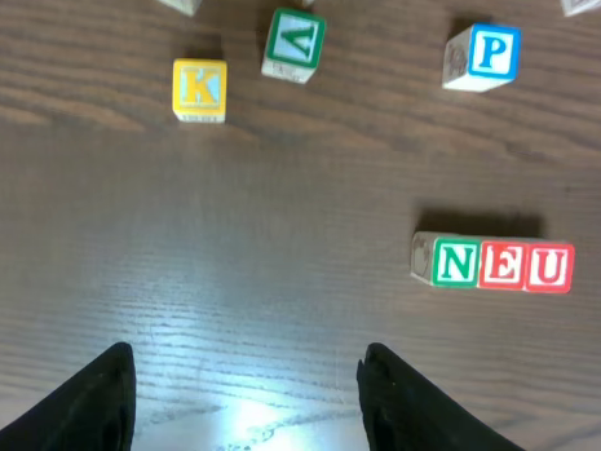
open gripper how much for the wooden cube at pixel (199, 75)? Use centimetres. 2.9
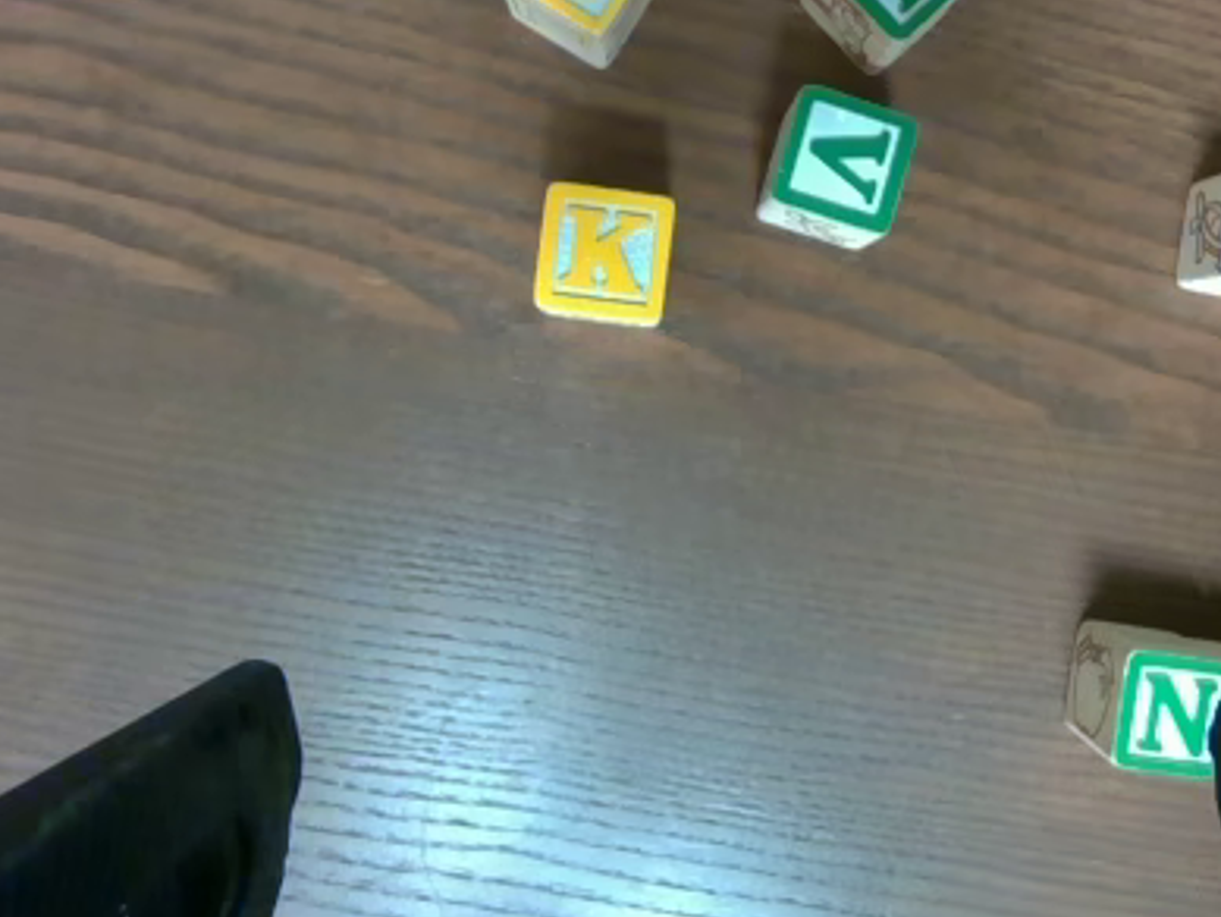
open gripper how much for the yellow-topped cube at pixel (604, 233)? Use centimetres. 2.9
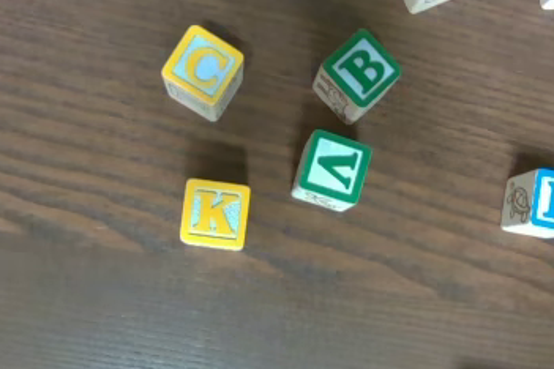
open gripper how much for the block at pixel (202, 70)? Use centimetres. 3.3
